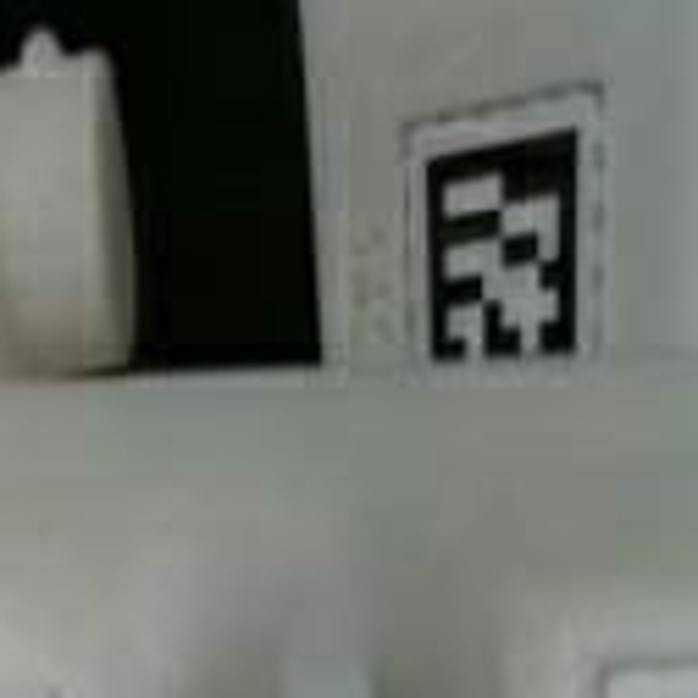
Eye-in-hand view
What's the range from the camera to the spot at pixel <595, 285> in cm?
Close to 12.4 centimeters.

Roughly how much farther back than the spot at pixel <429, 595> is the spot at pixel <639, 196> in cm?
5.0 centimeters.

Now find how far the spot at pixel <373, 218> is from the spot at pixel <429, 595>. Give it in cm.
5.1 centimeters

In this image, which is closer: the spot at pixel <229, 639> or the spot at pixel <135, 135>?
The closer one is the spot at pixel <229, 639>.

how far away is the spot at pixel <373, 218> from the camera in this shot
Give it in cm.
It's about 11.9 centimeters away.

